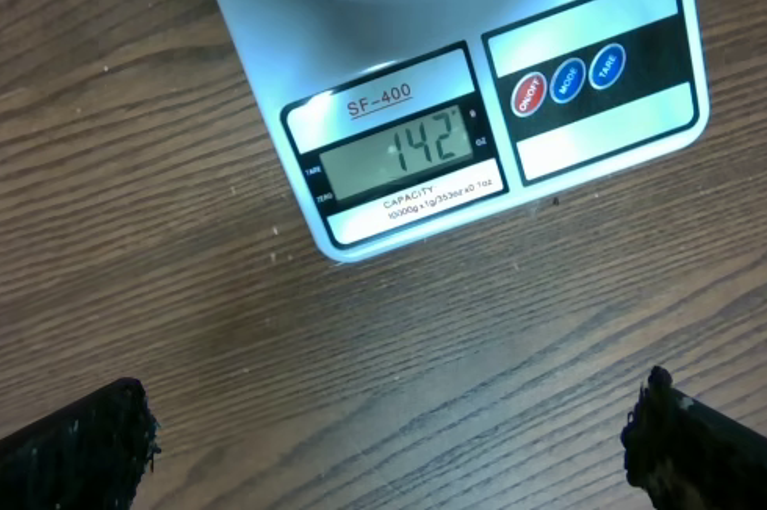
[request] Can you measure the scale at <467, 94> to the display at <421, 144>, in cm? A rough figure will do. Use a full sentence.
[reply] The scale at <467, 94> and the display at <421, 144> are 2 cm apart.
[request] From end to end, how long is the display at <421, 144>, in cm? A rough figure will do. Use a full sentence.
[reply] The longest visible dimension of the display at <421, 144> is 5 cm.
[request] How much is the width of the display at <421, 144>, in cm? A rough figure will do. Use a full sentence.
[reply] The width of the display at <421, 144> is 2 cm.
[request] I want to know how far the scale at <467, 94> is from the camera. I need it in cm. A rough figure will do. Use a full sentence.
[reply] From where the picture was taken, the scale at <467, 94> is about 18 cm away.
